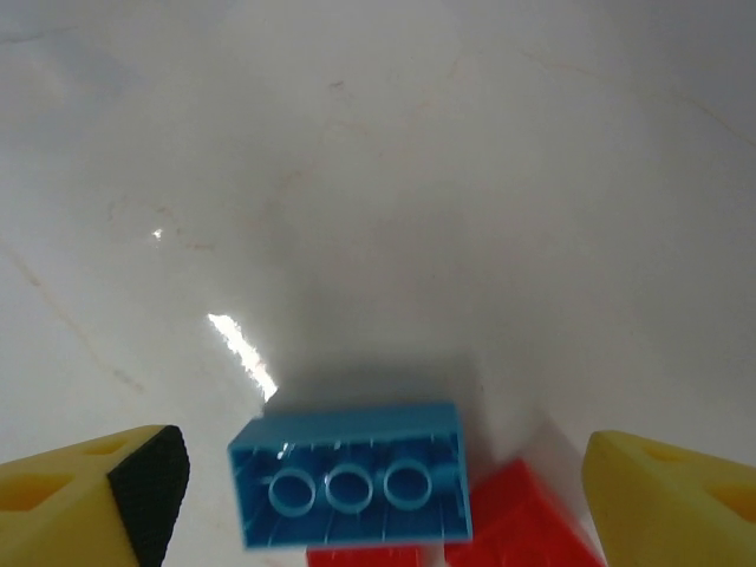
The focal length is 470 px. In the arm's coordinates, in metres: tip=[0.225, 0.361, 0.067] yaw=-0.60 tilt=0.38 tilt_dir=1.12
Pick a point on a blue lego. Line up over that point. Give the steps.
Blue lego: at (356, 474)
Where the gripper would land: (391, 378)
Offset right in the picture: about -0.009 m
Offset up in the picture: about -0.023 m
Picture right, in the arm's axes = (cos(yaw), sin(yaw)) = (cos(-0.60), sin(-0.60)) = (0.825, -0.565)
Picture up, in the arm's axes = (-sin(yaw), cos(yaw)) = (0.565, 0.825)
Move = offset right * picture right + offset up * picture up = -0.009 * (0.825, -0.565) + (-0.023) * (0.565, 0.825) = (-0.020, -0.014) m
New position = tip + move = (0.225, 0.361) + (-0.020, -0.014) = (0.205, 0.347) m
Distance to move = sqrt((-0.020)^2 + (-0.014)^2) = 0.024 m
Lined up before moving (within 0.02 m)? 0.024 >= 0.02, so no
